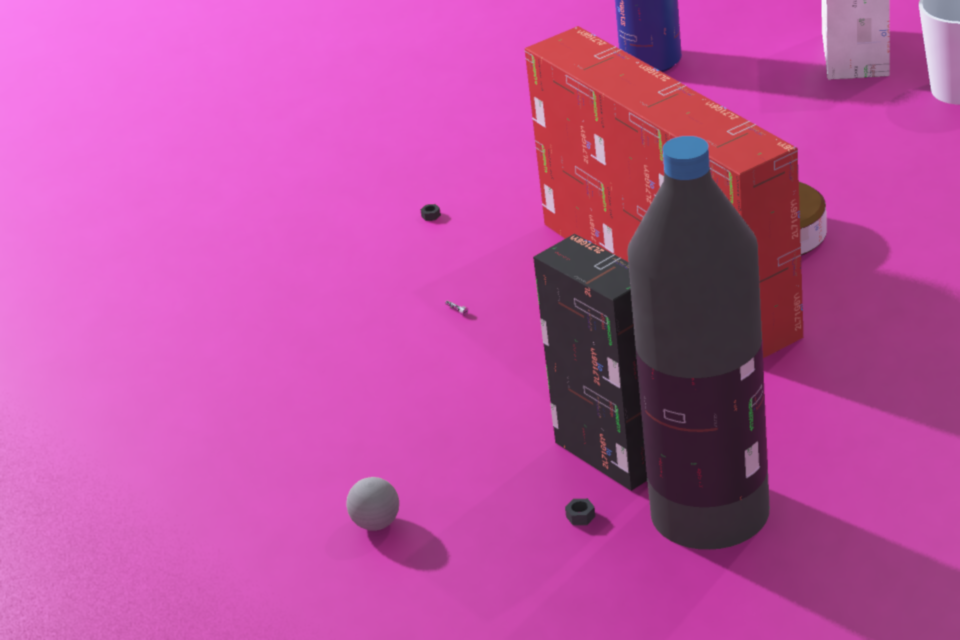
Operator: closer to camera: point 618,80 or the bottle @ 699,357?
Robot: the bottle @ 699,357
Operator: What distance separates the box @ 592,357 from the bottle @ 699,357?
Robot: 0.13 m
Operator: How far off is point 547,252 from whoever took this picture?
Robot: 1.53 m
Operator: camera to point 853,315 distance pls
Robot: 1.73 m
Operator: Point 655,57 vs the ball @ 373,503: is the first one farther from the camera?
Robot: yes
